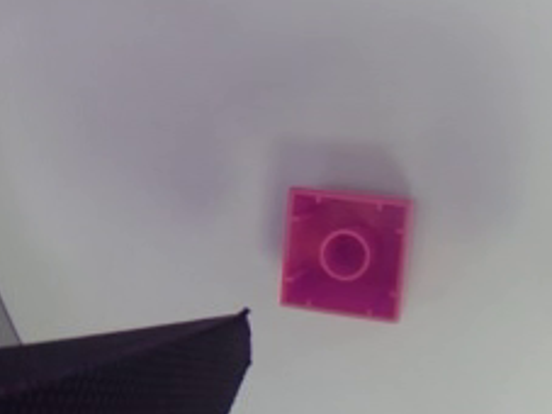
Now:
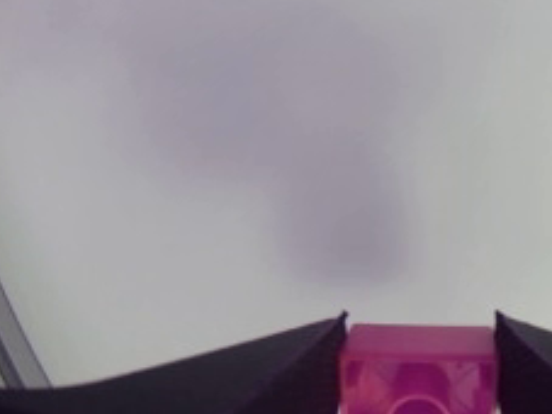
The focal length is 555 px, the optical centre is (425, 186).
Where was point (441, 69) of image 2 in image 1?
out of view
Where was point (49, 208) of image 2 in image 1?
[28, 152]
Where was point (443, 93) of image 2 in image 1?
[458, 20]
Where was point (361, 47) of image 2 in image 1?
out of view
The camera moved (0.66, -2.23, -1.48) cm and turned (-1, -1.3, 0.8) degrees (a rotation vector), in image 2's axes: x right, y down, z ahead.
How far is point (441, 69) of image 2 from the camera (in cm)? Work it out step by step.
Same point in image 1: out of view, so can't triangulate
Depth by eye ≈ 16.9 cm
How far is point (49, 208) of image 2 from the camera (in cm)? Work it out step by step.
Same point in image 1: (28, 152)
Lens distortion: too large to triangulate
Depth by eye ≈ 18.5 cm
